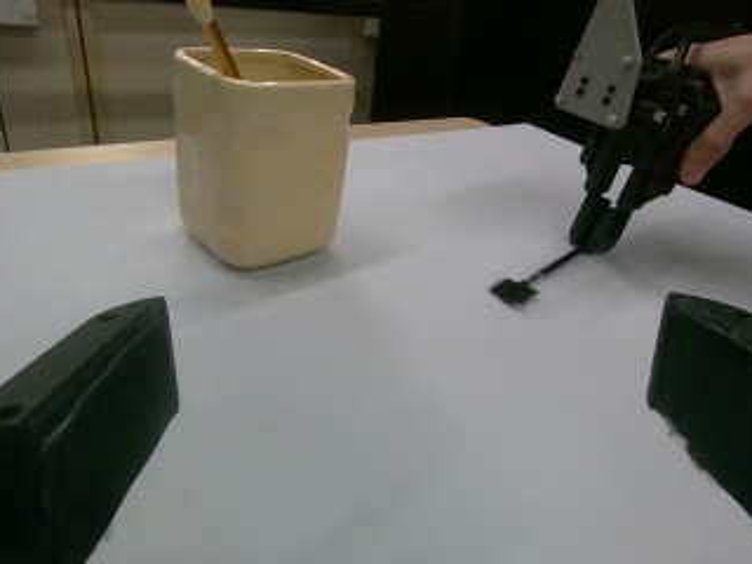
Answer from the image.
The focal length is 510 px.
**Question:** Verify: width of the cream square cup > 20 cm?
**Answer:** no

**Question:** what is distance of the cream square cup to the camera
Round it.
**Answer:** 25 cm from the camera.

